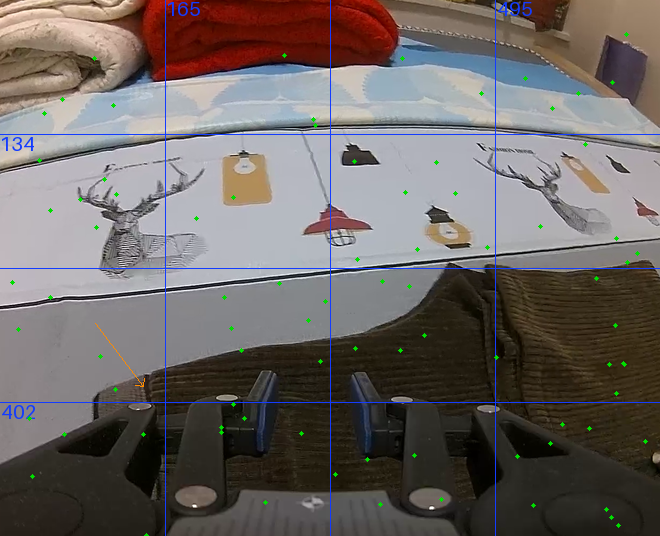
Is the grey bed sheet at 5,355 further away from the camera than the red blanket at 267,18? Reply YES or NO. NO
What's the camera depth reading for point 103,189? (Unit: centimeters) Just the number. 47.6
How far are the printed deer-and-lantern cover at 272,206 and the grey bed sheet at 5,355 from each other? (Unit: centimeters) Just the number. 34.9
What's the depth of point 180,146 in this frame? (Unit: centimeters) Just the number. 55.5
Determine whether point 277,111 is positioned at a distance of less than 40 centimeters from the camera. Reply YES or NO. NO
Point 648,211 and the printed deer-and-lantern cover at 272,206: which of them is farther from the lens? point 648,211
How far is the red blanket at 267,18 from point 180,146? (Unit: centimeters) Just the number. 37.2
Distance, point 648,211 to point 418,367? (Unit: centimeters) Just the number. 64.4
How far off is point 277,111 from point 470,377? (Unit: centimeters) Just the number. 53.5
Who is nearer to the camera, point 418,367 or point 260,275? point 418,367
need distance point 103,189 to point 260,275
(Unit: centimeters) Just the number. 28.1
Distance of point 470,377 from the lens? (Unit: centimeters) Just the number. 30.7
